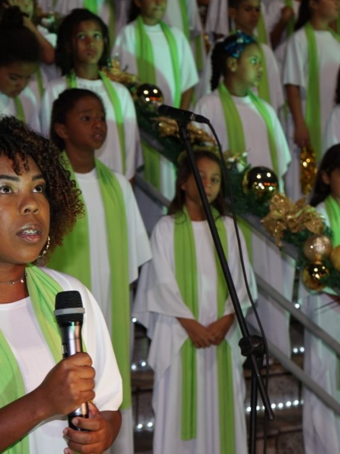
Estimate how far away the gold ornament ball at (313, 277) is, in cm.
524.2
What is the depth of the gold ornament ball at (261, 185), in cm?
544.9
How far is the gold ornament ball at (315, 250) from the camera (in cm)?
522.7
